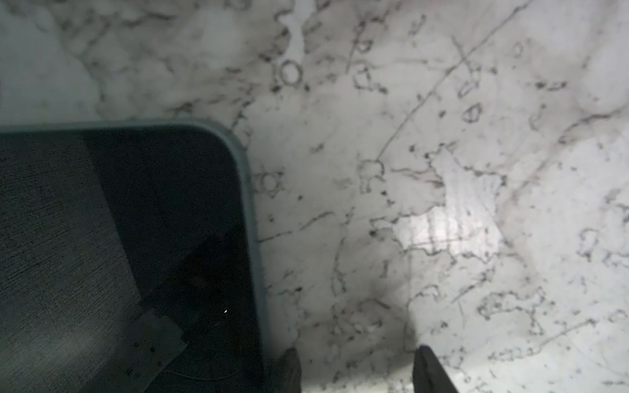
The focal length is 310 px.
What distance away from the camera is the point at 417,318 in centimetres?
9.4

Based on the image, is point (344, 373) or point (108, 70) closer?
point (108, 70)

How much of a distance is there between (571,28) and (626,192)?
1.95 inches

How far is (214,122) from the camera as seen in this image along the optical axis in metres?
0.08

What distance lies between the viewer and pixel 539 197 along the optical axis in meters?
0.08

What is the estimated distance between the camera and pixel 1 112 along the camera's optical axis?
8.2 centimetres

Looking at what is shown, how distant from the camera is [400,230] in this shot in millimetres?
86

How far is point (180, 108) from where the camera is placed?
0.08 m

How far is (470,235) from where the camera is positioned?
86 mm

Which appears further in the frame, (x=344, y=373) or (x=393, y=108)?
(x=344, y=373)

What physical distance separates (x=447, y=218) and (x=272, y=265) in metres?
0.05

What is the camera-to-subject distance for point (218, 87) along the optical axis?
7.8 cm

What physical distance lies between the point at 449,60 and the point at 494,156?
0.03 m

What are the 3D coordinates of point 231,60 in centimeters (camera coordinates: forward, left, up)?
(7.6, 1.9, 3.0)

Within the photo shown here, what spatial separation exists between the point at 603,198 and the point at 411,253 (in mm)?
60

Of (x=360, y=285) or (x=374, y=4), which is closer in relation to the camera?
(x=374, y=4)

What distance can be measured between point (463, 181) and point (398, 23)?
43 millimetres

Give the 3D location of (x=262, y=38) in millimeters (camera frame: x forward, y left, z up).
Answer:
(74, 12, 35)

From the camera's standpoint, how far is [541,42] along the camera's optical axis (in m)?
0.07

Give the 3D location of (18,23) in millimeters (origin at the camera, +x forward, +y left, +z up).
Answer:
(76, 64, 36)
